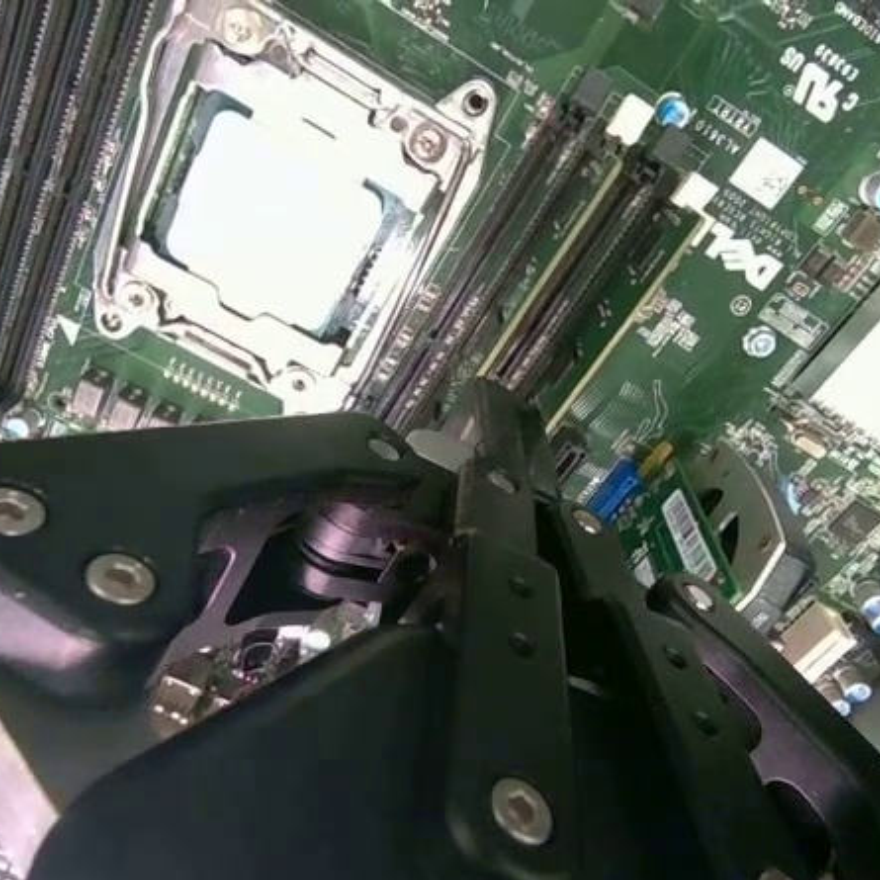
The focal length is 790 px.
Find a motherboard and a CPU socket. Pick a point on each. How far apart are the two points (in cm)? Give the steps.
Motherboard: at (758, 238), depth ≈ 18.9 cm
CPU socket: at (293, 188), depth ≈ 18.2 cm
Offset in the image plane ≈ 11.2 cm
Depth offset = 18.9 - 18.2 = 0.7 cm
Straight-line distance = sqrt(offset in the image plane^2 + depth offset^2) = sqrt(11.2^2 + 0.7^2) = 11.2 cm
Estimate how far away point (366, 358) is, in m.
0.208
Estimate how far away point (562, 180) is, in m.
0.182
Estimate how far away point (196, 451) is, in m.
0.096
